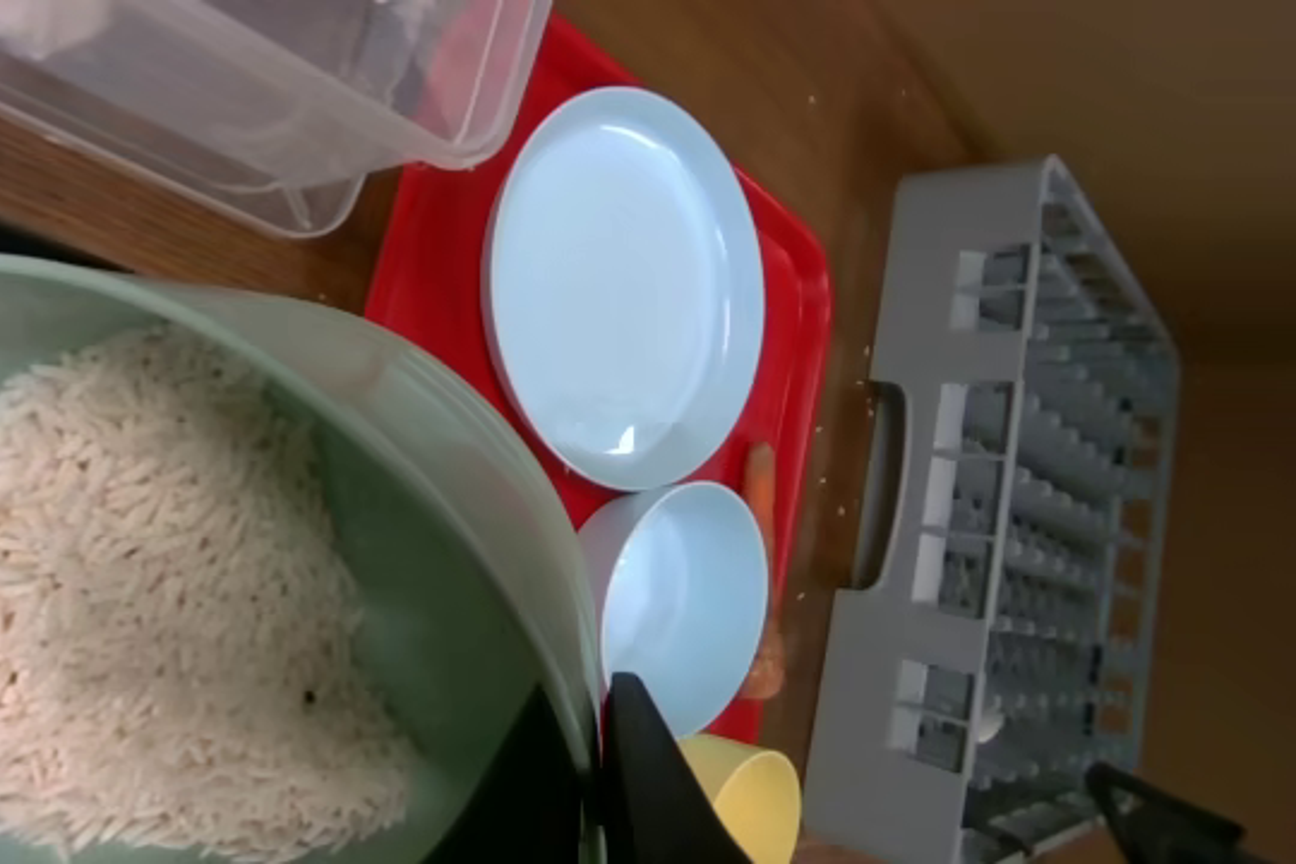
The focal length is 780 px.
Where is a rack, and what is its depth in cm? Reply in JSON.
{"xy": [987, 661], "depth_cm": 47.8}
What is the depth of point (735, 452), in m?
0.45
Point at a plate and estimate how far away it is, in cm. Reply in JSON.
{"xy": [625, 296], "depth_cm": 38.2}
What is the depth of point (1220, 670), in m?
0.86
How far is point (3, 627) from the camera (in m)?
0.12
